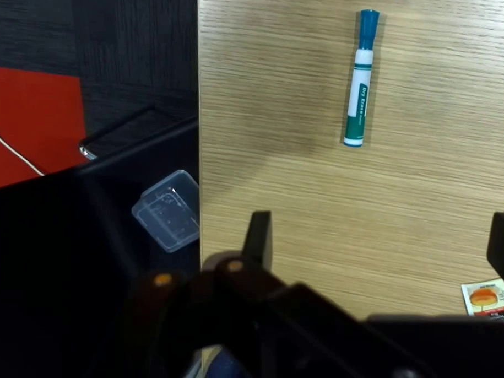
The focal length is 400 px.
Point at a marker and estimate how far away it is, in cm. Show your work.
Location: (369, 15)
Endpoints: (352, 147), (370, 9)
Size in the image = sqrt((370 - 352)**2 + (147 - 9)**2) = 139 px
Actual size ~ 13.2 cm
Distance = focal length * actual size / size in the image = 400 * 13.2 / 139 = 38.0 cm
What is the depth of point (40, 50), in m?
1.387
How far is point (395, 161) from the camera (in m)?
0.439
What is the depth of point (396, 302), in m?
0.504
